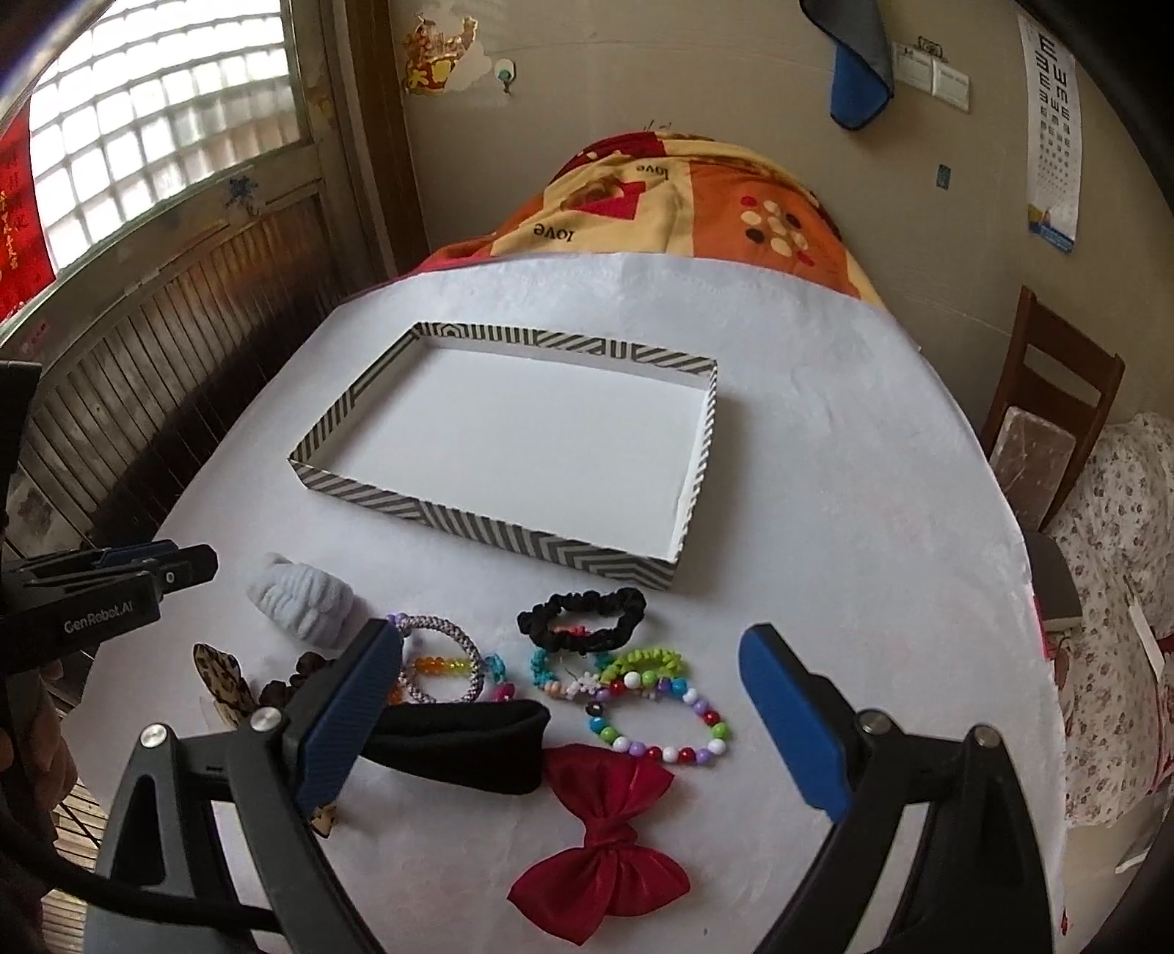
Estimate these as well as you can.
Operator: When a scanner sweeps this picture from top to bottom, does it reach the black scrunchie seen at [625, 601] earlier than the red bow seen at [617, 875]?
Robot: Yes.
Operator: If you read the image row by row starting at the bottom edge, which of the red bow seen at [617, 875] or the black scrunchie seen at [625, 601] comes up first?
Robot: The red bow.
